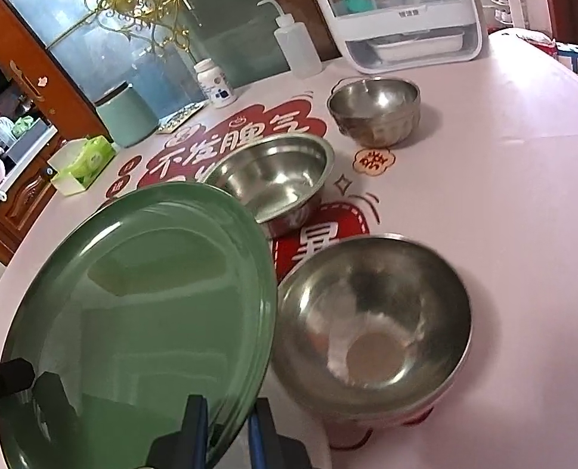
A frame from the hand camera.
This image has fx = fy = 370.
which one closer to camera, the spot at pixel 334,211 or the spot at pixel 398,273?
Of the spot at pixel 334,211 and the spot at pixel 398,273, the one in front from the camera's view is the spot at pixel 398,273.

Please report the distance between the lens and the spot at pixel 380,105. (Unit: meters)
The spot at pixel 380,105 appears at a camera distance of 0.422 metres.

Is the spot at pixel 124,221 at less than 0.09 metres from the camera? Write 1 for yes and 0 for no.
0

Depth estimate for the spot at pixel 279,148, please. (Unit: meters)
The distance from the camera to the spot at pixel 279,148 is 0.416 metres.

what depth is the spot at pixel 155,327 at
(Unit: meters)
In camera coordinates, the spot at pixel 155,327 has a depth of 0.147 metres.

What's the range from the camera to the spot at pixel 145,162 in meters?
The camera is separated from the spot at pixel 145,162 by 0.654 metres.

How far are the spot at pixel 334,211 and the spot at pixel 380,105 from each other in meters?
Straight-line distance, the spot at pixel 334,211 to the spot at pixel 380,105: 0.164 metres.

